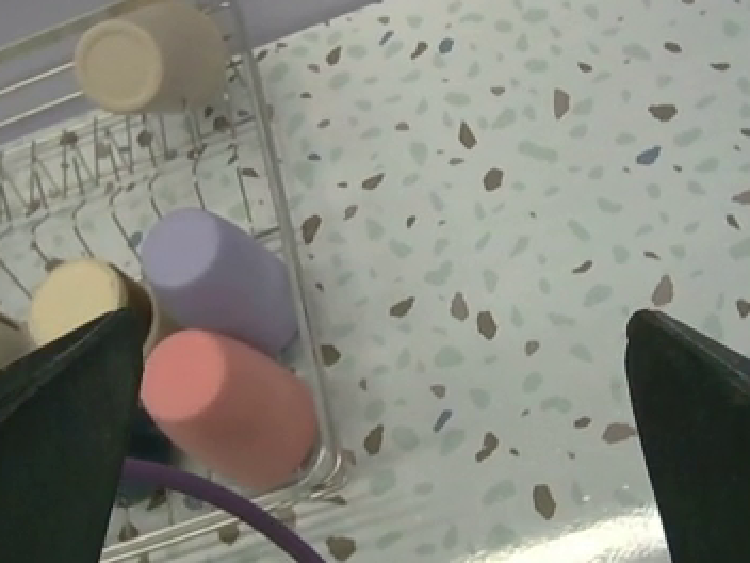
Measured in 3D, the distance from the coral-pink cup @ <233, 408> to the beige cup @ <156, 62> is 0.23 m.
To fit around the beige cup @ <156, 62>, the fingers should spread 0.06 m.
